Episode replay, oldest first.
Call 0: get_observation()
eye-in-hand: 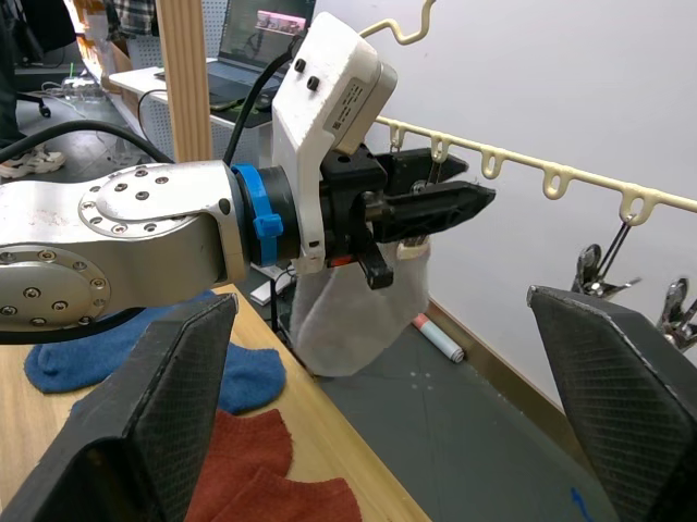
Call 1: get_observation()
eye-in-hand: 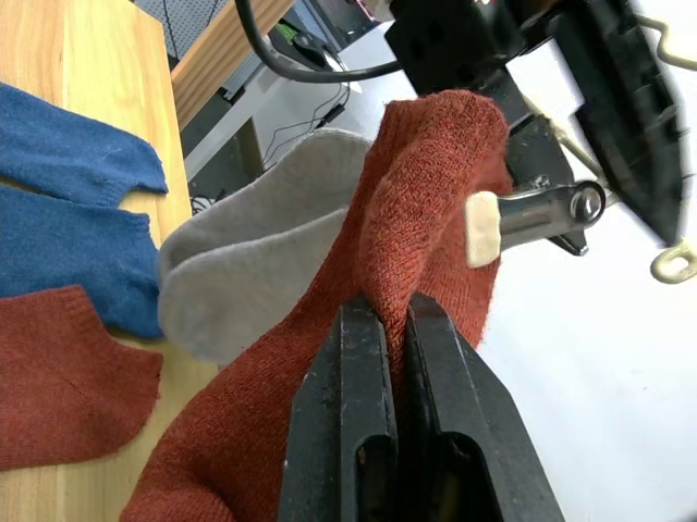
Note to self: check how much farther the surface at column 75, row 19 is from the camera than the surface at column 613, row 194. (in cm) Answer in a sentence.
The depth of the surface at column 75, row 19 exceeds that of the surface at column 613, row 194 by 23.5 centimetres.
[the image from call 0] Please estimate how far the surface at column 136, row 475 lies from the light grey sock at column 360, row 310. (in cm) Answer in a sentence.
In the real scene, the surface at column 136, row 475 and the light grey sock at column 360, row 310 are separated by 25.8 centimetres, point to point.
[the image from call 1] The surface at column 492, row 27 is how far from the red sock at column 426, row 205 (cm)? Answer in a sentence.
The estimated distance from the surface at column 492, row 27 to the red sock at column 426, row 205 is 7.1 centimetres.
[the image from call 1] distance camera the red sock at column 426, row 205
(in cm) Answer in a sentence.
The camera is separated from the red sock at column 426, row 205 by 9.1 centimetres.
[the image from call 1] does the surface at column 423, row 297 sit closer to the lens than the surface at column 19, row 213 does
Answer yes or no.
Yes
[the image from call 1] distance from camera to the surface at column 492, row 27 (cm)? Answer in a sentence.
The depth of the surface at column 492, row 27 is 12.4 centimetres.
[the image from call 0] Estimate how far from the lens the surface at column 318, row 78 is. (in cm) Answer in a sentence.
The estimated depth of the surface at column 318, row 78 from the camera is 18.0 centimetres.
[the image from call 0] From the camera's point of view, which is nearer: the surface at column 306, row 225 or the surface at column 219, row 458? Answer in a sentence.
Out of the surface at column 306, row 225 and the surface at column 219, row 458, closest to the camera is the surface at column 306, row 225.
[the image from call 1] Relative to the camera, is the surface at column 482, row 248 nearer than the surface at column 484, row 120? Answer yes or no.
No
